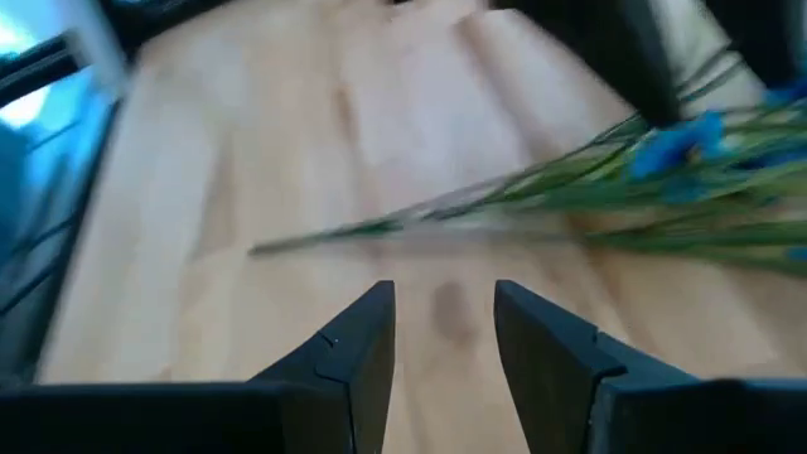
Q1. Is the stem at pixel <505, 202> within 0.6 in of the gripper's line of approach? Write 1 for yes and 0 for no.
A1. 0

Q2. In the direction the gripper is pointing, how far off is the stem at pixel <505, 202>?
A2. about 10.5 cm

